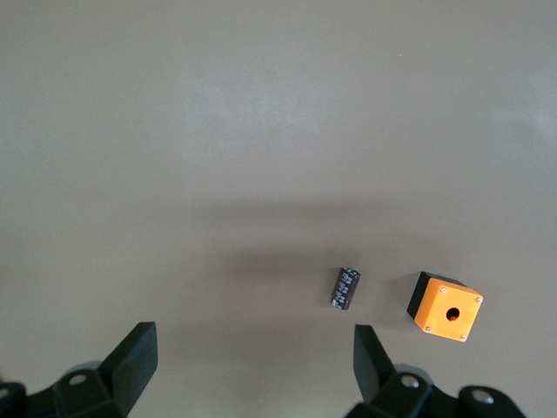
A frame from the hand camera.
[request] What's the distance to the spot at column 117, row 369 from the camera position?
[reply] That's 11.4 centimetres.
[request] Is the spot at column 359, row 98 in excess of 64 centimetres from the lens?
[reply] no
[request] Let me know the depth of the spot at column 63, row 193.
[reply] The spot at column 63, row 193 sits about 51.4 centimetres away.
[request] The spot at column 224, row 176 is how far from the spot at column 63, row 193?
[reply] Estimated: 25.1 centimetres.
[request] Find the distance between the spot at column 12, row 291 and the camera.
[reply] That's 53.7 centimetres.
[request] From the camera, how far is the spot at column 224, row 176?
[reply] Around 51.9 centimetres.
